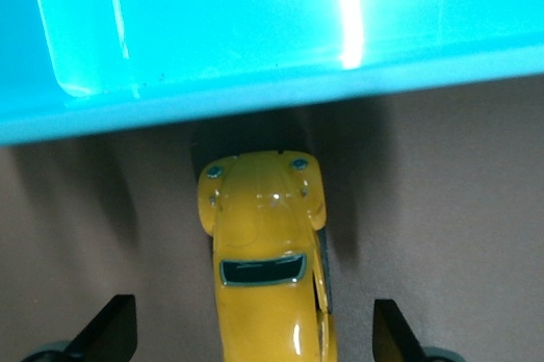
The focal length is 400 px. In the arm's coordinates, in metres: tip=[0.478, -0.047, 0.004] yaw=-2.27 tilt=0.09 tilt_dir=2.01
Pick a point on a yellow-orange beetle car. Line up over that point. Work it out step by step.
Yellow-orange beetle car: pixel (262, 210)
Going straight down, the gripper lands at: (255, 321)
Error right in the image ≈ 0.005 m
Error up in the image ≈ 0.050 m
Image right, in the arm's axes = (cos(yaw), sin(yaw)) = (cos(-2.27), sin(-2.27)) = (-0.644, -0.765)
Image up, in the arm's axes = (-sin(yaw), cos(yaw)) = (0.765, -0.644)
Move = error right × image right + error up × image up = 0.005 × (-0.644, -0.765) + 0.050 × (0.765, -0.644) = (0.035, -0.036) m
Target = tip + move = (0.478, -0.047) + (0.035, -0.036) = (0.513, -0.083) m
Length of the move = √(0.035² + (-0.036)²) = 0.050 m
Lined up before moving (within 0.02 m)? 0.050 ≥ 0.02, so no
